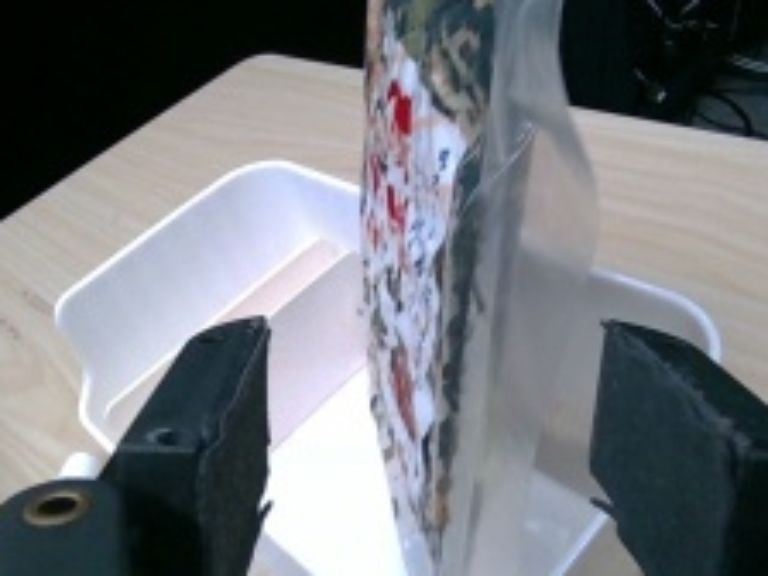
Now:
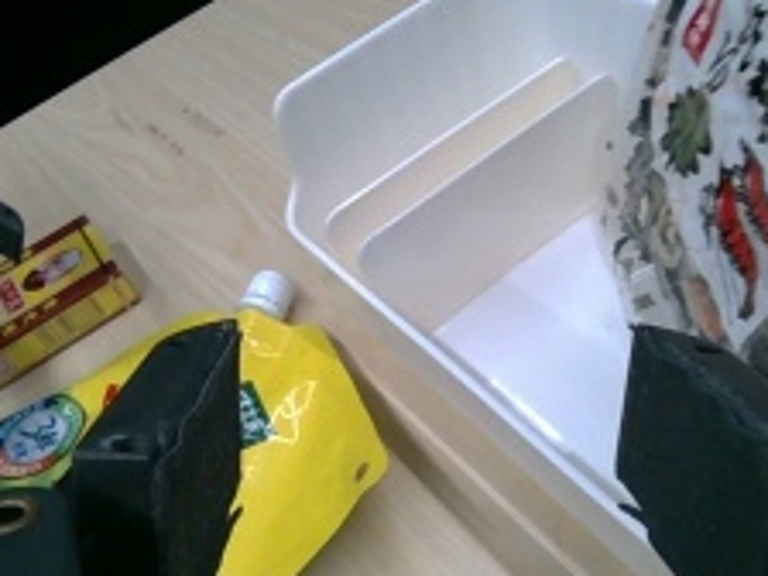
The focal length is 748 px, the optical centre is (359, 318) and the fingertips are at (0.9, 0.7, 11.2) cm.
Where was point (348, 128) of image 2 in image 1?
[132, 318]
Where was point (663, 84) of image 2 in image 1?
[370, 266]
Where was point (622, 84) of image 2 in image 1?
[363, 256]
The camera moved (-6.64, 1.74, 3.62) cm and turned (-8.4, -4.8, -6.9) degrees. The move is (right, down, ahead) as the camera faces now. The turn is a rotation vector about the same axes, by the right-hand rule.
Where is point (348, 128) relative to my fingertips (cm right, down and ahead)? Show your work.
In image 1: (132, 318)
Lens distortion: small
Corrected for the turn = (132, 318) rotated by (8.4, 4.8, 6.9) degrees = (205, 185)
Disparity in x = 205 - 348 = -143 px
Pixels from centre = 205 - 359 = -154 px
Depth = (focal length · move right - pixels from centre · move ahead) / disparity = (748 · (-6.64) - (-154) · 3.62) / (-143) = (-4966.72 - (-557.48)) / (-143) = -4409.24 / (-143) = 30.8 cm
Right of the camera = (x - centre x) · depth / focal length = (348 - 359) · 30.8 / 748 = -0.5 cm
Down from the camera = (y - centre y) · depth / focal length = (128 - 318) · 30.8 / 748 = -7.8 cm
From the fingertips = (right, down, depth) - fingertips = (-0.5, -7.8, 30.8) - (0.9, 0.7, 11.2) = (-1.4, -8.5, 19.6) cm
Would closing now pinch that exact spot? no
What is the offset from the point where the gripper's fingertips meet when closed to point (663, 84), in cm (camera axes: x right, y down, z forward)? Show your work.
In image 1: (370, 266)
Lens distortion: small
Corrected for the turn = (370, 266) rotated by (8.4, 4.8, 6.9) degrees = (447, 159)
Disparity in x = 447 - 663 = -216 px
Pixels from centre = 447 - 359 = 88 px
Depth = (focal length · move right - pixels from centre · move ahead) / disparity = (748 · (-6.64) - 88 · 3.62) / (-216) = (-4966.72 - 318.56) / (-216) = -5285.28 / (-216) = 24.5 cm
Right of the camera = (x - centre x) · depth / focal length = (663 - 359) · 24.5 / 748 = 10.0 cm
Down from the camera = (y - centre y) · depth / focal length = (84 - 318) · 24.5 / 748 = -7.7 cm
From the fingertips = (right, down, depth) - fingertips = (10.0, -7.7, 24.5) - (0.9, 0.7, 11.2) = (9.1, -8.4, 13.3) cm
Would closing now pinch that exact spot? no
